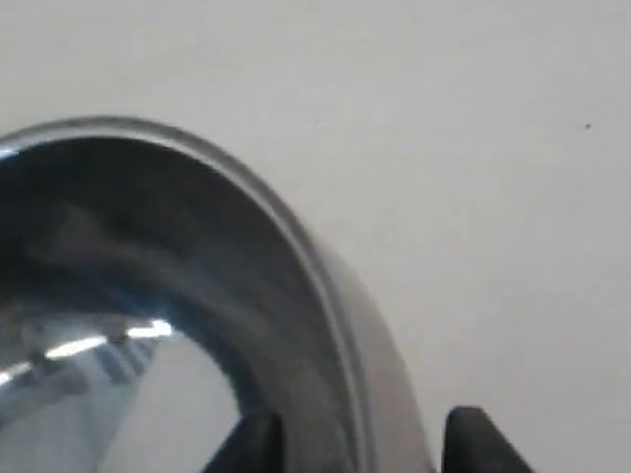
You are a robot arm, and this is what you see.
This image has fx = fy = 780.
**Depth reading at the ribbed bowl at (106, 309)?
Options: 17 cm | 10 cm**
17 cm

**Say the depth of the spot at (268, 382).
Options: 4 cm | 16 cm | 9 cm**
16 cm

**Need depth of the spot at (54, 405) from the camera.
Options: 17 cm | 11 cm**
17 cm

